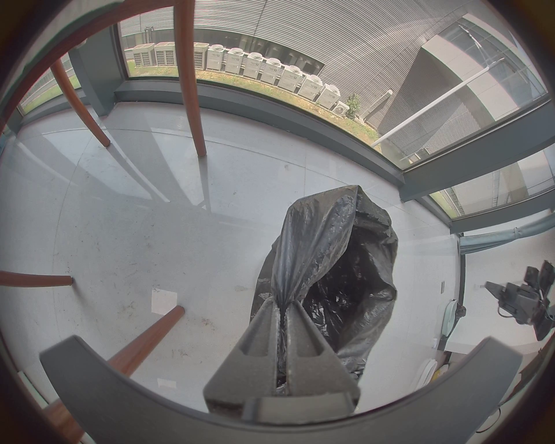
What's the z-distance of the spot at (155, 164) from the camera? I need it in m. A rough figure will do. Leave out the unit.

0.33

From this vantage point, how far off is the spot at (226, 261)? I need it in m. A rough figure will do. Leave out the unit.

0.36

Which of the spot at (284, 211) and the spot at (146, 258) is the camera farther from?

spot at (284, 211)

What's the 3D distance the spot at (284, 211) to the spot at (342, 182)? I need it in m. A rough figure will do. Leave out the unit.

0.30

